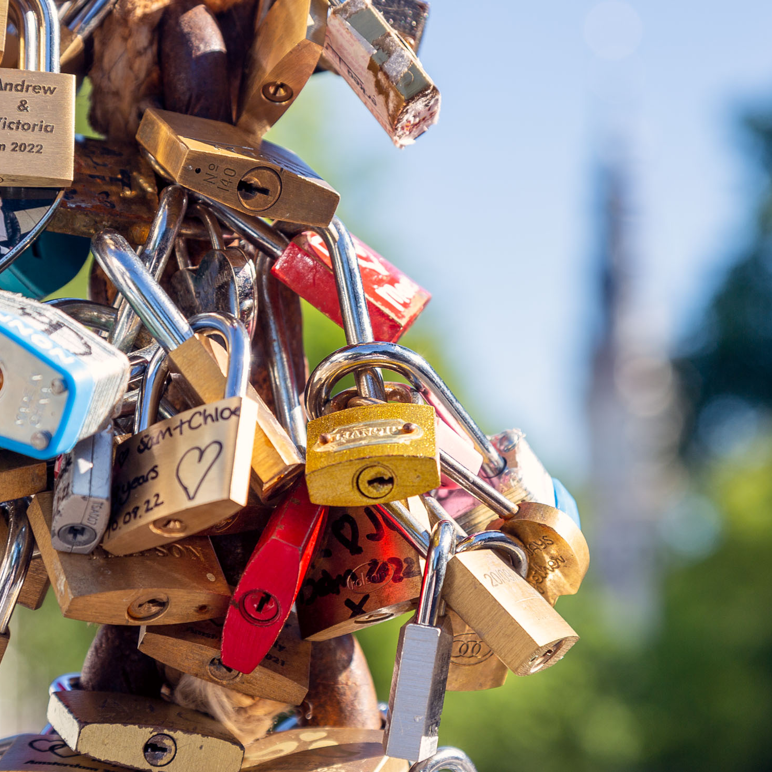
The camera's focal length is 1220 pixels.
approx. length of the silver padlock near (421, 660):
57 millimetres.
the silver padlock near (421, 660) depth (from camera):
288 millimetres.
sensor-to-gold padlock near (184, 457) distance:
266 millimetres.
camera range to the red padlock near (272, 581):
289 millimetres.
